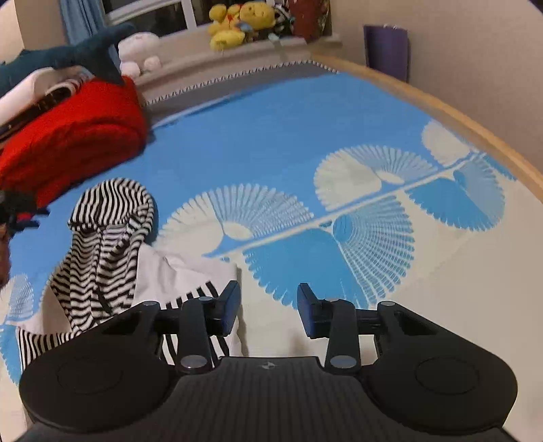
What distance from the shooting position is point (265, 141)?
54.7 cm

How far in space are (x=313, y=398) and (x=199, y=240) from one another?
361 mm

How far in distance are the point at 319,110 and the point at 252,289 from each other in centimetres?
52.8

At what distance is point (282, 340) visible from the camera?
0.874 ft

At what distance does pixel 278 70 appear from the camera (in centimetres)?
95.1

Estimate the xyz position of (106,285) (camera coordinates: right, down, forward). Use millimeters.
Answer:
(-258, 86, 326)

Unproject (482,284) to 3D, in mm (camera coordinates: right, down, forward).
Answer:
(288, 74, 252)

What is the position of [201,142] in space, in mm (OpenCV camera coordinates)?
(-179, -220, 598)

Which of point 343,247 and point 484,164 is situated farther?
point 484,164

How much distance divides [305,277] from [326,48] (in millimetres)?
1185

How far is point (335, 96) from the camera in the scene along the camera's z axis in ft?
2.230

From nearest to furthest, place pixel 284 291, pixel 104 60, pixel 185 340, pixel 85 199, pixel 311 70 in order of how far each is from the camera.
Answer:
1. pixel 185 340
2. pixel 284 291
3. pixel 85 199
4. pixel 104 60
5. pixel 311 70

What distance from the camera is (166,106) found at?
33.39 inches

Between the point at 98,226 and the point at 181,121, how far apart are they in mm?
457

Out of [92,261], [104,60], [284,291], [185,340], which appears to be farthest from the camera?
[104,60]

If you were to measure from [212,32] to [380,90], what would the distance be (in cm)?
86.4

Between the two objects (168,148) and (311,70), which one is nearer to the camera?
(168,148)

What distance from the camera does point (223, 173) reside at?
49.1cm

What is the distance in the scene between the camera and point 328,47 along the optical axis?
98.4 centimetres

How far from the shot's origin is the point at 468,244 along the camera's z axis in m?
0.295

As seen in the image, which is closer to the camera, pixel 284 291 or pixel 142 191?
pixel 284 291

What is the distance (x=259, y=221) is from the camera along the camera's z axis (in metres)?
0.393

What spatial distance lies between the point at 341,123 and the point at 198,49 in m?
1.340
